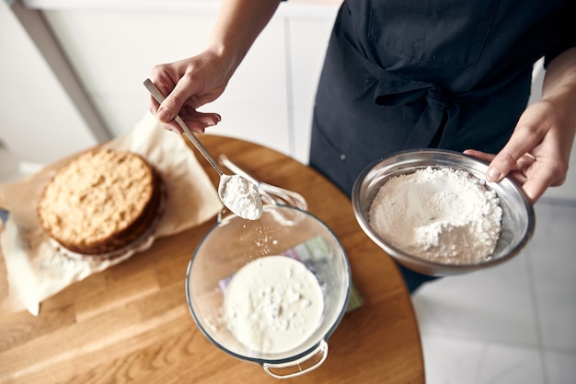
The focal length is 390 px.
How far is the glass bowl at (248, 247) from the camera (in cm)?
62.8
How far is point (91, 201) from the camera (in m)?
0.688
